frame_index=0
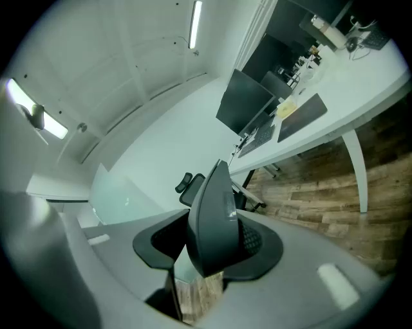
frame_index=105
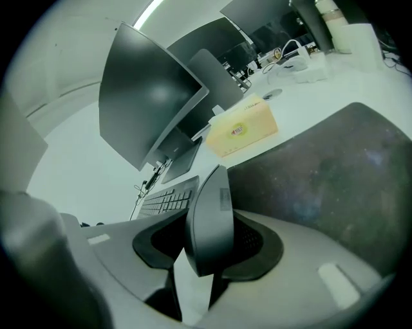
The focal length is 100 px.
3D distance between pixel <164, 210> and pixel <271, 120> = 0.3m
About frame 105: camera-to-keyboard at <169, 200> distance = 0.2m
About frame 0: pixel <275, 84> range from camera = 0.5m
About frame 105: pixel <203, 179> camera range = 0.2m
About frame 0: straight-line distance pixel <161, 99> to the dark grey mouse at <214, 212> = 3.2m
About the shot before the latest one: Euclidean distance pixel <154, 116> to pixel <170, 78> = 1.6m
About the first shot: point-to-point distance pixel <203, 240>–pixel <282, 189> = 1.4m
